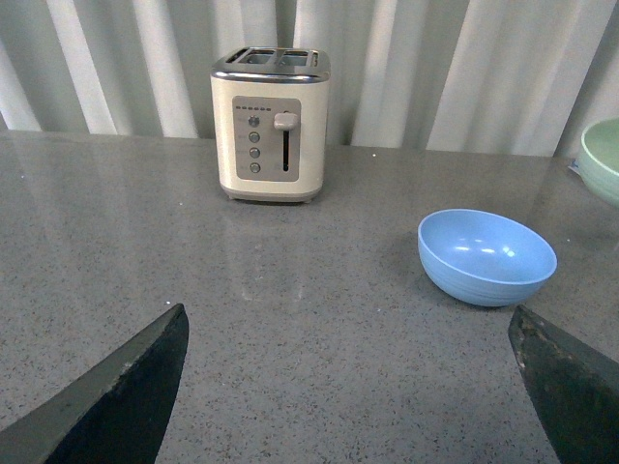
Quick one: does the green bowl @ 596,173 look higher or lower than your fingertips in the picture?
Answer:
Higher.
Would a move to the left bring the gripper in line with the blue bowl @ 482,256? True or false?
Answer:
False.
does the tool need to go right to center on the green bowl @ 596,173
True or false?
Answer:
True.
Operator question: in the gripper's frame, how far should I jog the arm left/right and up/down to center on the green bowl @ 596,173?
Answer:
Right 25.9 centimeters, then down 5.7 centimeters.
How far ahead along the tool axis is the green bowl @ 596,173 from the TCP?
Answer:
26.1 centimeters.
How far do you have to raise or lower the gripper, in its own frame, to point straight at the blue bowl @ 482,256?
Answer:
Down 16.8 centimeters.
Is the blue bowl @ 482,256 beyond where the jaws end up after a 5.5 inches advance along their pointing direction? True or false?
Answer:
True.
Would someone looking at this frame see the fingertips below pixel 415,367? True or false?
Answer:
False.
